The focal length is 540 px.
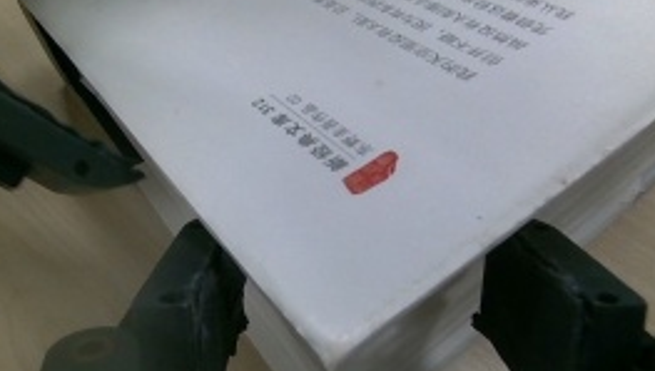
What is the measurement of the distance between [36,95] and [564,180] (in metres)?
0.17

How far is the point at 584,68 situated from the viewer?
86 mm

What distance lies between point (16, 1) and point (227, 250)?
18.8 cm

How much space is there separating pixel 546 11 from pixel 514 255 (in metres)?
0.04

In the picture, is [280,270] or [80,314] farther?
[80,314]

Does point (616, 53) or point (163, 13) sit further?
point (163, 13)

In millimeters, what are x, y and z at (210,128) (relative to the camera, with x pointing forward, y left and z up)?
(88, 19, 9)

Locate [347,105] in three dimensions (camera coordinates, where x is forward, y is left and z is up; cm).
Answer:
(8.8, -0.3, 1.3)

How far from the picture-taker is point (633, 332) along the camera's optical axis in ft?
0.22

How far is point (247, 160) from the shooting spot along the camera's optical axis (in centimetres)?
8.2

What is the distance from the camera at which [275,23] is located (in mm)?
104

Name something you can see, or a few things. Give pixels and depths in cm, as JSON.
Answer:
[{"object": "book", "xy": [387, 108], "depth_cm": 8.6}]

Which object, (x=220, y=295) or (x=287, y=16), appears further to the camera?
(x=287, y=16)

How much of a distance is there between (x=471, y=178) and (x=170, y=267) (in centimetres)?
4.4

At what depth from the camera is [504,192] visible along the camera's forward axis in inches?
2.89

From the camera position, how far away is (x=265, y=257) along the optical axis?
0.07 m

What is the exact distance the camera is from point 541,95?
83 mm

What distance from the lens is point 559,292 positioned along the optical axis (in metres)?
0.07
